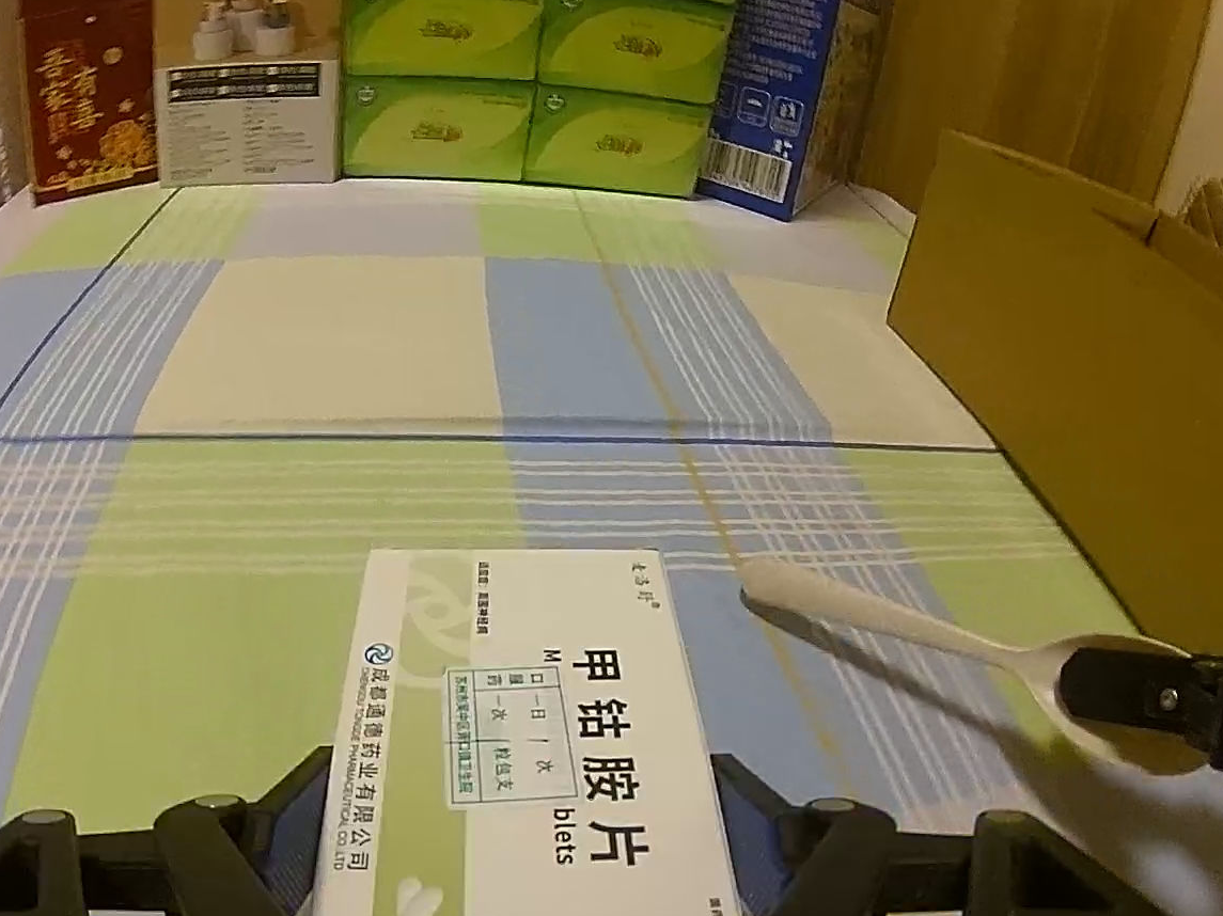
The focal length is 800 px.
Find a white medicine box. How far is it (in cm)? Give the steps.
Pixel: (534, 749)
Opposite edges: (333, 772), (713, 778)
Size in pixels = sqrt((713 - 333)**2 + (778 - 772)**2) = 380 px
True size ~ 6.6 cm
Depth = focal length * true size / size in pixels = 800 * 6.6 / 380 = 13.9 cm
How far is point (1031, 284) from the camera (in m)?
0.302
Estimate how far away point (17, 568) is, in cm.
22.1
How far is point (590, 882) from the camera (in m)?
0.117
